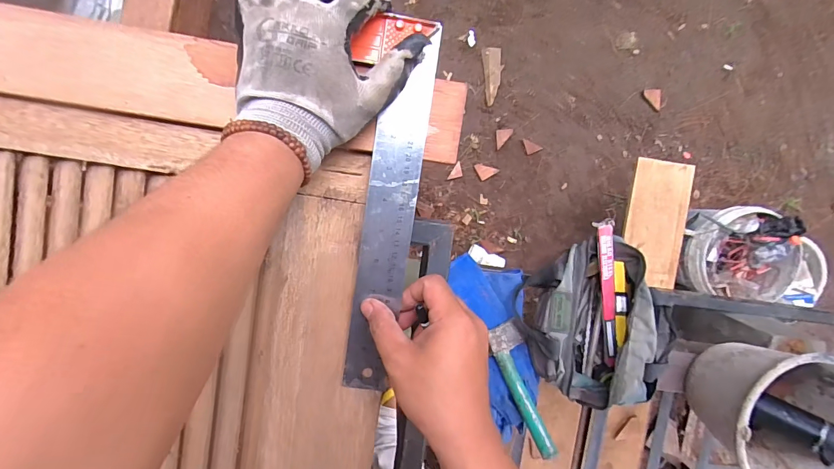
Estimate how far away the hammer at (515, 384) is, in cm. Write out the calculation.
Edges: (501, 324), (544, 459)
Physical span across the line of sight ≈ 28.4 cm
Span in the image = √((544 − 501)² + (459 − 324)²) = 142 px
Focal length ≈ 400 px
Distance = focal length × physical span ÷ span in the image = 400 × 28.4 ÷ 142 = 80.0 cm
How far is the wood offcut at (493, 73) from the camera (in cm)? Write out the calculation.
Edges: (486, 47), (491, 105)
Physical span across the line of sight ≈ 21.2 cm
Span in the image = √((491 − 486)² + (105 − 47)²) = 58 px
Distance = focal length × physical span ÷ span in the image = 400 × 21.2 ÷ 58 = 146.2 cm
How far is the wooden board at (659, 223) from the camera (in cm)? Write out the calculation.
Edges: (672, 162), (650, 286)
Physical span across the line of sight ≈ 39.0 cm
Span in the image = √((672 − 650)² + (286 − 162)²) = 126 px
Distance = focal length × physical span ÷ span in the image = 400 × 39.0 ÷ 126 = 123.8 cm
